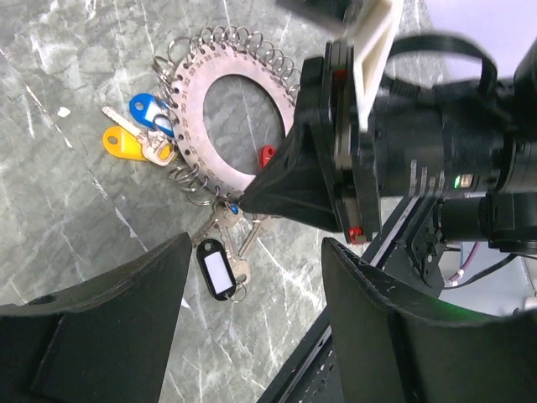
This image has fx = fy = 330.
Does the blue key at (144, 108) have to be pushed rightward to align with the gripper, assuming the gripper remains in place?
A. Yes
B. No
A
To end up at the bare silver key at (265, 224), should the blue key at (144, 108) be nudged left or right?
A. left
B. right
B
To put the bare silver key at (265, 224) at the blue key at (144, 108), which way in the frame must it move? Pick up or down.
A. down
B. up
B
